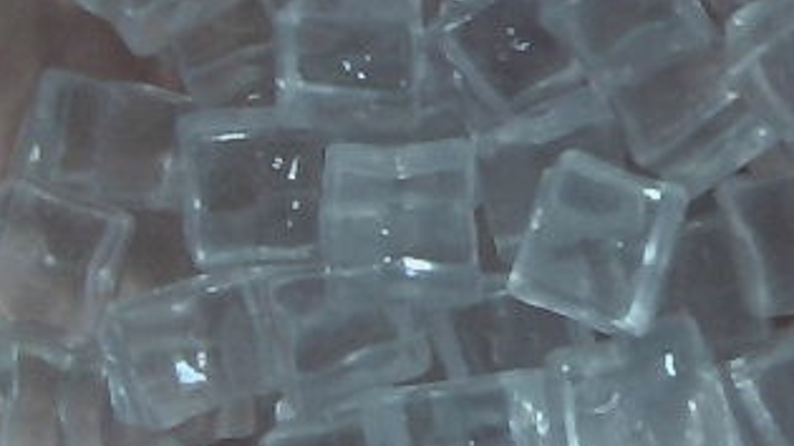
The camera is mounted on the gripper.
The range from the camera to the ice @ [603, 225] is 7 in.
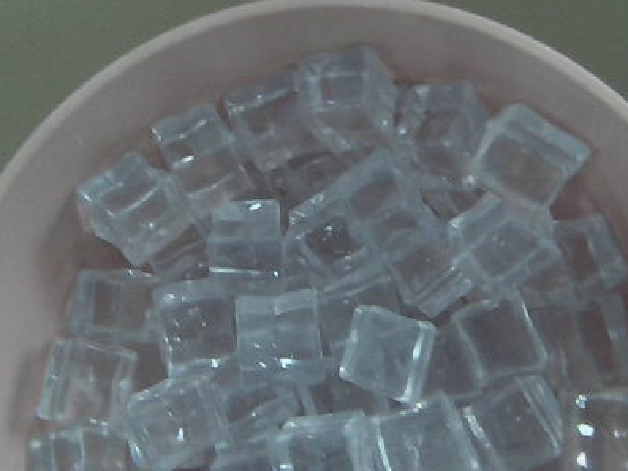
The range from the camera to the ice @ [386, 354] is 8 in.
